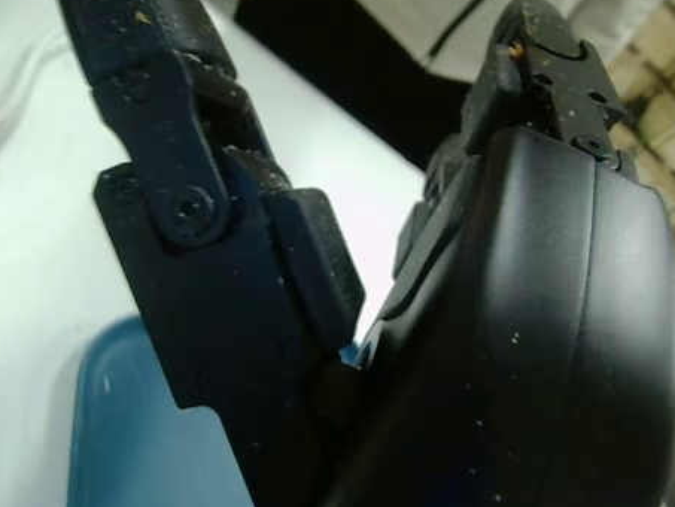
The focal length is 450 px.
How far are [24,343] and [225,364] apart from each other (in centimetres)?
19.0

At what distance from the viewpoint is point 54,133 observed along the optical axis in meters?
0.28

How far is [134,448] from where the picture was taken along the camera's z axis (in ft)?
0.70

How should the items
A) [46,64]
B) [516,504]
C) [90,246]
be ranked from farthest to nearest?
1. [46,64]
2. [90,246]
3. [516,504]

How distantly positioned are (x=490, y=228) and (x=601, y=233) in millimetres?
19

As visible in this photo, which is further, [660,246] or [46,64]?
[46,64]

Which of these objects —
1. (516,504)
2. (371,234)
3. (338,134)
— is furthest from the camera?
(338,134)

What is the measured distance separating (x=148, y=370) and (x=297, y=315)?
19.3cm

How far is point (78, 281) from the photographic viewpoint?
243 mm

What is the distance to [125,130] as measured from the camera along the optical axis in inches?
2.84

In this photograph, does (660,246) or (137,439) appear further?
(137,439)

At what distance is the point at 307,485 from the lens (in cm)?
7.2

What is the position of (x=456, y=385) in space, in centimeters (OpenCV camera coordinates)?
(1.6, 1.7, 5.8)

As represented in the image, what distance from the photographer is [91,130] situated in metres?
0.30

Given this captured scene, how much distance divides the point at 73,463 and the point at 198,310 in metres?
0.17

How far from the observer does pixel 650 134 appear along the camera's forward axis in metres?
2.84

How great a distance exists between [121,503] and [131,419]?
0.114ft

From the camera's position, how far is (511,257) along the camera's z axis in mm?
65

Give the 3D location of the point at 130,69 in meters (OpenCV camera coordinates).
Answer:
(-0.033, -0.029, 0.072)

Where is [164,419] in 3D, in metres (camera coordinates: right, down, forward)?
(-0.085, 0.082, 0.229)

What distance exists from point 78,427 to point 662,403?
0.726ft

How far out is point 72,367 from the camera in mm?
220

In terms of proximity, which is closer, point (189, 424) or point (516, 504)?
point (516, 504)
